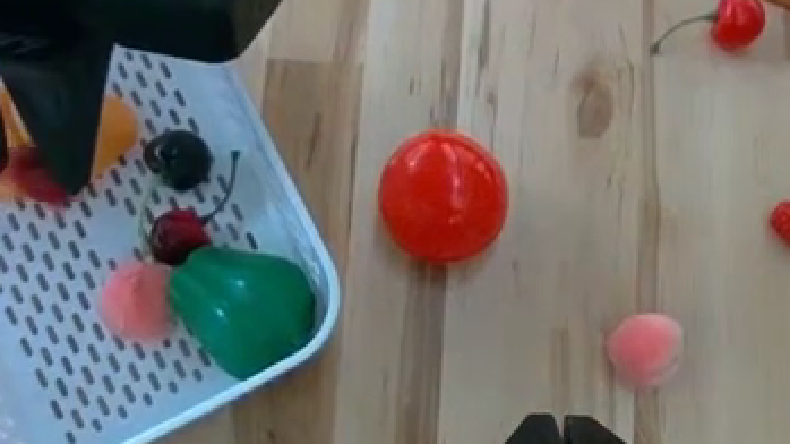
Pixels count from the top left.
### Sliding the orange toy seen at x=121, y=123 away from the pink ball seen at x=643, y=343? Push it right or left, as the camera sees it?
Left

### Leave the rightmost of the two items and take the other. Which one gets taken, the orange toy or the large red ball seen at x=442, y=180?
The orange toy

### Which way in the image would the large red ball seen at x=442, y=180 need to slide to cover the pink ball seen at x=643, y=343, left or right?
Right

